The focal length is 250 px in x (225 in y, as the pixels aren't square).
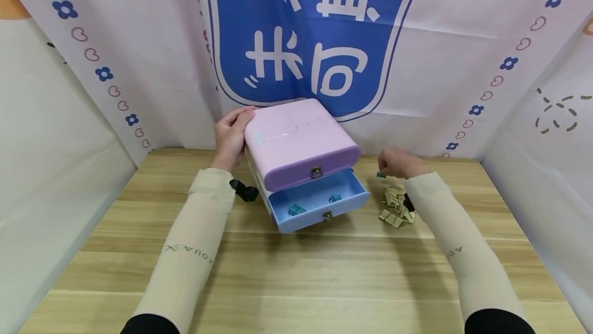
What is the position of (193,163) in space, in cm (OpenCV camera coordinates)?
(-29.2, -1.1, 75.5)

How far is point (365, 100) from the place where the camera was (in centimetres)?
61.1

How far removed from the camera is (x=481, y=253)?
35.2cm

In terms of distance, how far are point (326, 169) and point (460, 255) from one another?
26.8 cm

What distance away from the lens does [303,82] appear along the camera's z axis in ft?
2.007

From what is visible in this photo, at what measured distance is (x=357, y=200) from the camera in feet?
1.678

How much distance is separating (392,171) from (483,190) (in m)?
0.334

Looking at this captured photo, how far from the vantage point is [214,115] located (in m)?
0.700

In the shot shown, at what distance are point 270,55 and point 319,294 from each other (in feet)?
1.805

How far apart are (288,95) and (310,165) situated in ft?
0.852

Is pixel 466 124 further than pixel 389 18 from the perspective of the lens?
Yes

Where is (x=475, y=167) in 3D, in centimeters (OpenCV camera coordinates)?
(54.8, 0.2, 73.3)

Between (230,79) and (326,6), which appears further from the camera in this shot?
(230,79)

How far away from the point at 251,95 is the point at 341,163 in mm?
299

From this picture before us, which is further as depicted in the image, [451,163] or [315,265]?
[451,163]

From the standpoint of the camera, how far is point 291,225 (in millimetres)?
482

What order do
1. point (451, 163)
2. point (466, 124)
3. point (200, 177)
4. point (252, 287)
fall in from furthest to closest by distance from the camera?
point (451, 163) → point (466, 124) → point (252, 287) → point (200, 177)

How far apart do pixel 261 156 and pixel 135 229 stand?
14.40 inches

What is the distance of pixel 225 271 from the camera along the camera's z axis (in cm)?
53.7

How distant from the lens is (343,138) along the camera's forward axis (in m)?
0.506

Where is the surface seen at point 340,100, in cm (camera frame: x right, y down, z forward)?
(10.6, -18.0, 60.9)

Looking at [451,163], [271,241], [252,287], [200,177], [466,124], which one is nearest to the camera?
[200,177]

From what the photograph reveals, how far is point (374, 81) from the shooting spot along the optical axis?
1.898 ft
